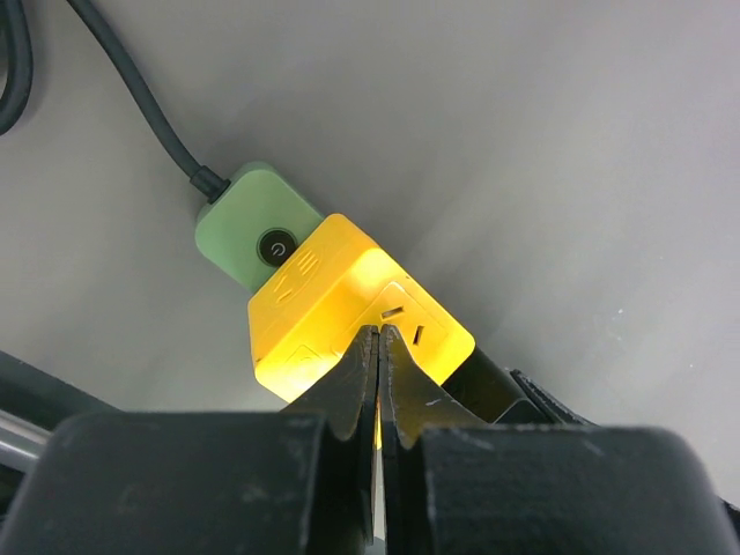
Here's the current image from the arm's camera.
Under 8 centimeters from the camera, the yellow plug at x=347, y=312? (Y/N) N
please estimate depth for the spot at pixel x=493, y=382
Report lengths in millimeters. 195
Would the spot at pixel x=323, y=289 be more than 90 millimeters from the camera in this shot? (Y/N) Y
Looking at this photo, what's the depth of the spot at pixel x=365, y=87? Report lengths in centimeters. 21.1
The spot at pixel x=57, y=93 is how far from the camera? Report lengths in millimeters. 176
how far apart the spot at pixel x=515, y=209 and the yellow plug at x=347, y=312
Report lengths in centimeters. 15.0
